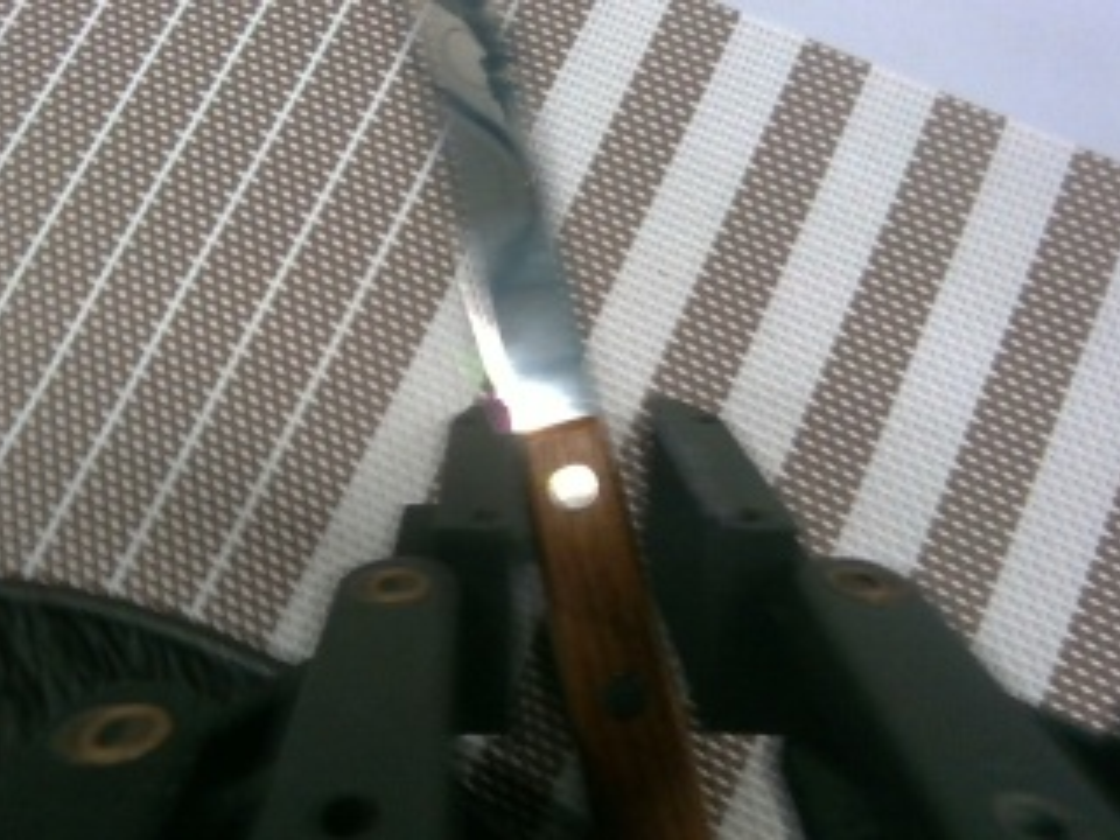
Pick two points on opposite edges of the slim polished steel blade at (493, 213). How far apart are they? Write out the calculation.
Physical size: about 1.2 cm
Opposite edges: (460, 223), (538, 201)
Size in pixels = sqrt((538 - 460)^2 + (223 - 201)^2) = 81 px
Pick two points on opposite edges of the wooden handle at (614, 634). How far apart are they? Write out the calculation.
Physical size: about 1.1 cm
Opposite edges: (554, 650), (652, 625)
Size in pixels = sqrt((652 - 554)^2 + (650 - 625)^2) = 101 px
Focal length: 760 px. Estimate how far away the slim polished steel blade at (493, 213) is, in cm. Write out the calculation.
Distance = focal length * physical size / size in pixels = 760 * 1.2 / 81 = 11.3 cm
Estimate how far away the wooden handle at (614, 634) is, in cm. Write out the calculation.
Distance = focal length * physical size / size in pixels = 760 * 1.1 / 101 = 8.3 cm
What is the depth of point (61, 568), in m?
0.111
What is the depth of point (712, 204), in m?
0.118
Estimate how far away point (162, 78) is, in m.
0.124
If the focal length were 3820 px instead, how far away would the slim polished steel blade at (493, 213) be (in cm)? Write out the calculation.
Distance = focal length * physical size / size in pixels = 3820 * 1.2 / 81 = 56.6 cm
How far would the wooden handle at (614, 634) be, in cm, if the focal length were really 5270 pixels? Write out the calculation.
Distance = focal length * physical size / size in pixels = 5270 * 1.1 / 101 = 57.4 cm
